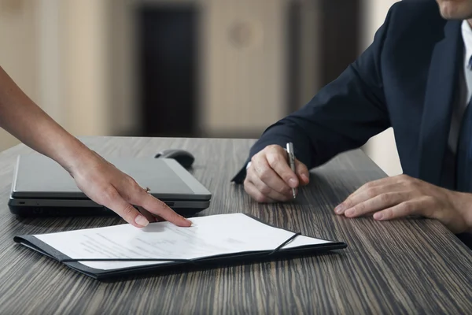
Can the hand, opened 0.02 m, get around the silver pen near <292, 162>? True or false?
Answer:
True.
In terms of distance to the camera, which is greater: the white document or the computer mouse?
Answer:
computer mouse
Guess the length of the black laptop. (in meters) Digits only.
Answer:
0.29
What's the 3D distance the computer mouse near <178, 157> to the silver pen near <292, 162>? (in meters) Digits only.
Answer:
0.33
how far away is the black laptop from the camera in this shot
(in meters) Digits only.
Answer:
1.54
